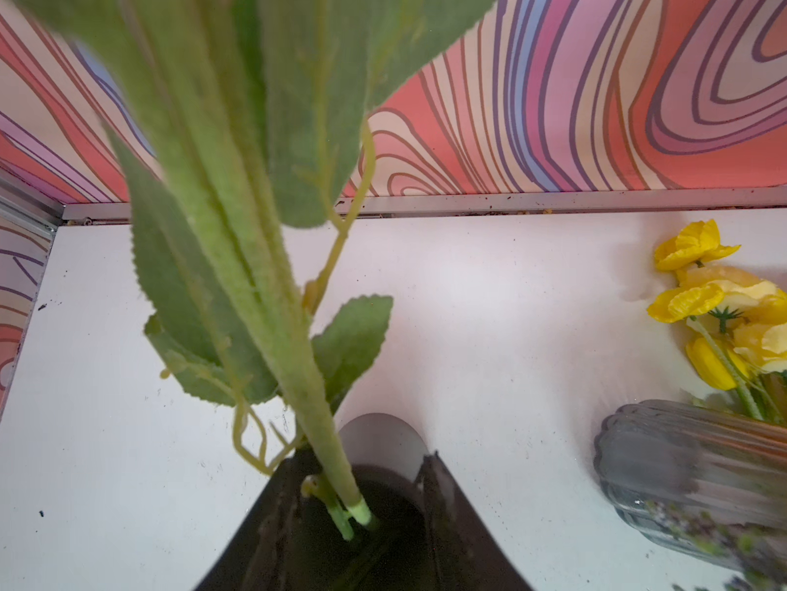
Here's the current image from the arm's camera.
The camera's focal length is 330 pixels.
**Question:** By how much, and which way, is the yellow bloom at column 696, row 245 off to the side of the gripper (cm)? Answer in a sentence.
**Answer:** My estimate is 31.9 centimetres right.

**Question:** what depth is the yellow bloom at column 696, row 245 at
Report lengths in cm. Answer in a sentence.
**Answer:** It's roughly 31.1 centimetres from the lens.

